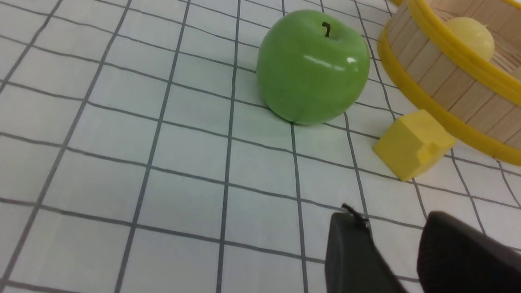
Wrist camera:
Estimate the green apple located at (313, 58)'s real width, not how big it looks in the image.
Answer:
7.6 cm
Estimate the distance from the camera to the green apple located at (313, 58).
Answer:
26.3 cm
